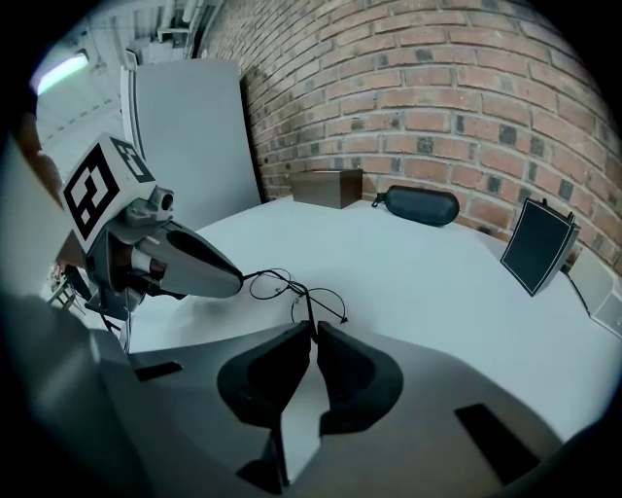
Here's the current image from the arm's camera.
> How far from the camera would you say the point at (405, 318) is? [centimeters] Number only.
12.7
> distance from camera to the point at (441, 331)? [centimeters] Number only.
10.6
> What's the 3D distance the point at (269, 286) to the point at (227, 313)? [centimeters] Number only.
6.3
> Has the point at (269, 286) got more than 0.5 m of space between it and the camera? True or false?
false
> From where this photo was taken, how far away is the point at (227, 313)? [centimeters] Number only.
15.5
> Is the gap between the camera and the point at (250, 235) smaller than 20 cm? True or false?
false
